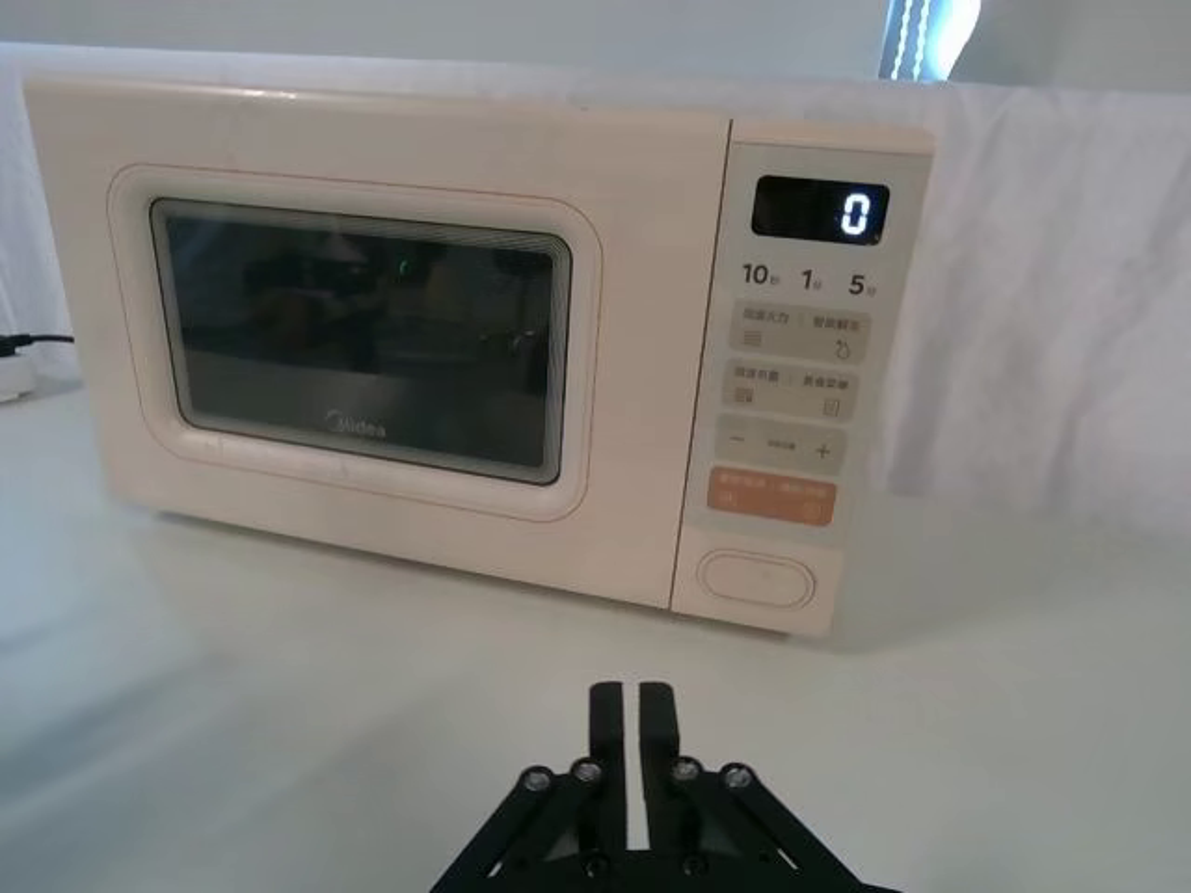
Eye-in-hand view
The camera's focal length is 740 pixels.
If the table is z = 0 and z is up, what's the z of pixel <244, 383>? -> Its height is 99 mm.
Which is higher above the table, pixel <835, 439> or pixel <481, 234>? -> It's pixel <481, 234>.
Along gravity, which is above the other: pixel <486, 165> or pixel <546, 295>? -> It's pixel <486, 165>.
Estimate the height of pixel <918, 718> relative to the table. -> It's 0 mm up.
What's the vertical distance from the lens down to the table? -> The camera is at 240 mm.
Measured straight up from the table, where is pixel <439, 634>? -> It's 0 mm up.
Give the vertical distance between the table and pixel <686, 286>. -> Its height is 181 mm.
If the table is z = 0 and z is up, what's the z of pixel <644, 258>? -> Its height is 191 mm.
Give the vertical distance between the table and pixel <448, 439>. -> Its height is 86 mm.
